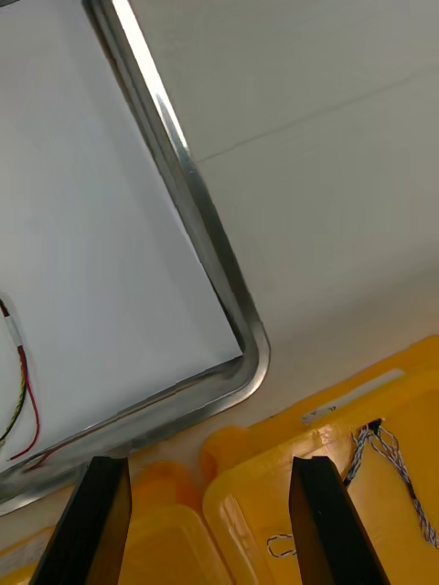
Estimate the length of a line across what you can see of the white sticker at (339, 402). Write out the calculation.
Real size ≈ 8.8 cm
Edge pixels: (303, 421), (400, 370)
Apparent size = √((400 − 303)² + (421 − 370)²) = 110 px
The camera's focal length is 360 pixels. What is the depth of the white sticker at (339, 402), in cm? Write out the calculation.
Depth = focal length × real size ÷ apparent size = 360 × 8.8 ÷ 110 = 28.8 cm
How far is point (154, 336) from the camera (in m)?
0.286
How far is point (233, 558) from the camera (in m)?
0.247
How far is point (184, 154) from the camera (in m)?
0.247
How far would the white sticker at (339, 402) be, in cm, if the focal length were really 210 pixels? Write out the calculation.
Depth = focal length × real size ÷ apparent size = 210 × 8.8 ÷ 110 = 16.8 cm
